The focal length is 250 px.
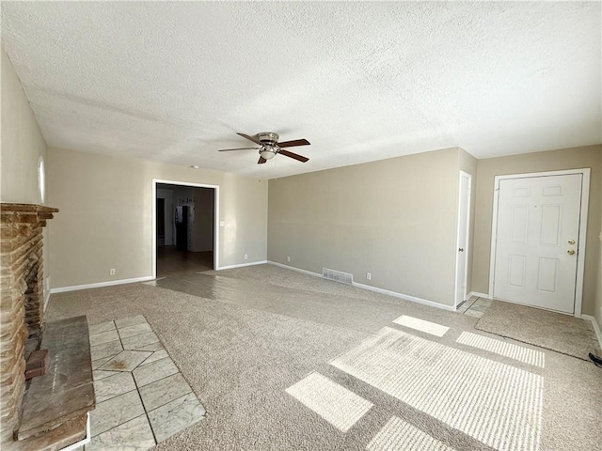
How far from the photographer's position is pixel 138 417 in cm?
170

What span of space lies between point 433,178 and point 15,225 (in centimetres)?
447

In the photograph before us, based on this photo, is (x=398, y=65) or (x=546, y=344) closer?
(x=398, y=65)

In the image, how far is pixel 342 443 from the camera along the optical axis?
1513 mm

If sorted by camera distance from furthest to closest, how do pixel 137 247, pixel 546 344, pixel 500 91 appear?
pixel 137 247
pixel 546 344
pixel 500 91

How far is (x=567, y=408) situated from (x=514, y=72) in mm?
2490

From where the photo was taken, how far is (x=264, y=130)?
302 cm

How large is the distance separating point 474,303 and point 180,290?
4.98 metres

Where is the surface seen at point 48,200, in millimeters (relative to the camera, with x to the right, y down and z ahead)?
(-4074, -402, 4027)

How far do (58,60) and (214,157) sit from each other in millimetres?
2783

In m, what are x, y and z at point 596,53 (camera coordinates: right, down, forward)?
(1.87, -1.09, 1.57)

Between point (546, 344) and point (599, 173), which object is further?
point (599, 173)

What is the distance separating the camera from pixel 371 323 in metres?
3.27

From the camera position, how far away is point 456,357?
251 centimetres

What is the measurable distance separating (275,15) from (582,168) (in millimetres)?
4609

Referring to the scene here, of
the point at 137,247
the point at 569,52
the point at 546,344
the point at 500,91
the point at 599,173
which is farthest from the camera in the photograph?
the point at 137,247

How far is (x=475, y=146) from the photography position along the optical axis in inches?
142

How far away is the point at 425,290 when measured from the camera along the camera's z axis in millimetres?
4012

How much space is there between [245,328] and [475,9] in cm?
335

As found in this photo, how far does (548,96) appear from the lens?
2109 millimetres

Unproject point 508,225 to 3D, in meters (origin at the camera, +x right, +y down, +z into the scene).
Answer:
(3.38, -0.01, 4.07)

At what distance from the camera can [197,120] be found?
2807 mm

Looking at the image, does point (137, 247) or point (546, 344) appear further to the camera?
point (137, 247)
